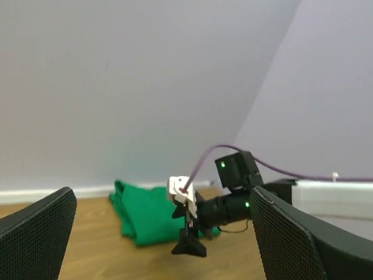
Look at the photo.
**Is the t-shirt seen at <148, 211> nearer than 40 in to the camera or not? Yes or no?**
yes

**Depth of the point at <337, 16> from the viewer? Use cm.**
It's roughly 86.5 cm from the lens.

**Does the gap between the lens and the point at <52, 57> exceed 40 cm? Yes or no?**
yes

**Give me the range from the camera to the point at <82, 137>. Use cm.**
It's 72.5 cm away.

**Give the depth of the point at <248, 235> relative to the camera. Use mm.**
That's 887 mm.

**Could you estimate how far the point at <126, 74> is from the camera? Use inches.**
Looks like 28.2 in.

